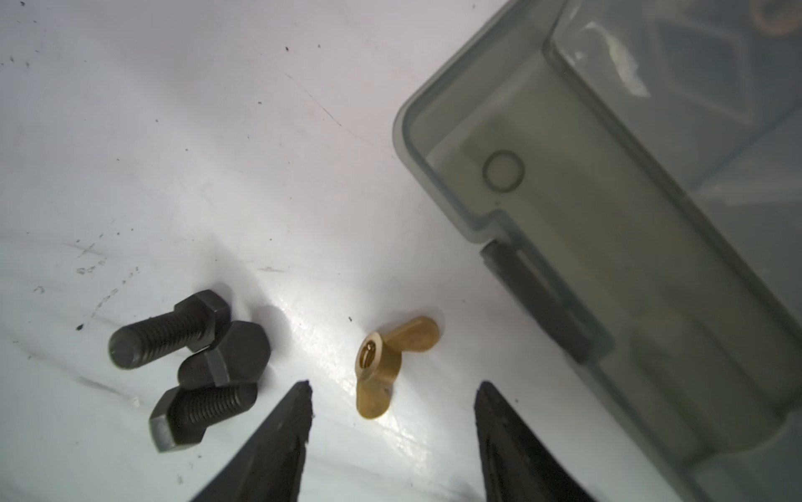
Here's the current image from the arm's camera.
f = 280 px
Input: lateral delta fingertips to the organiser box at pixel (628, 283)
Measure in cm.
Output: 8.6 centimetres right
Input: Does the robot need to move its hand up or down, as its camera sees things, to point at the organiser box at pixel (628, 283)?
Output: up
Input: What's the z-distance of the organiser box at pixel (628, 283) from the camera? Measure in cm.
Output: around 10.3 centimetres
